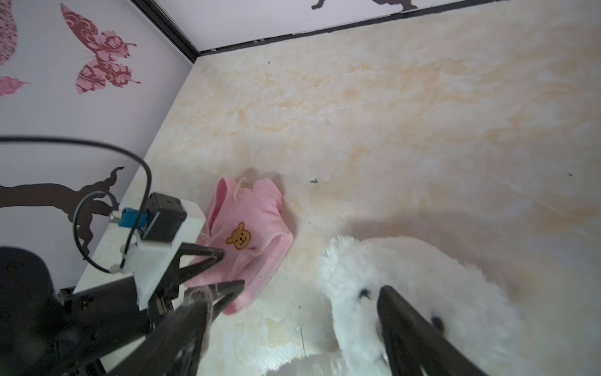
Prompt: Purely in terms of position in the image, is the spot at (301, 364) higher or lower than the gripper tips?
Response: lower

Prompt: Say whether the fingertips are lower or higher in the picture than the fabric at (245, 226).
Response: lower

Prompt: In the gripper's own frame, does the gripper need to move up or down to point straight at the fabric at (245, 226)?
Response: down

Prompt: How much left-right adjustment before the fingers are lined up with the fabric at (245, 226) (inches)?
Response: left by 2.8 in

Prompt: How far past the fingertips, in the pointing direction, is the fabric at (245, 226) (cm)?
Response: 20.4 cm

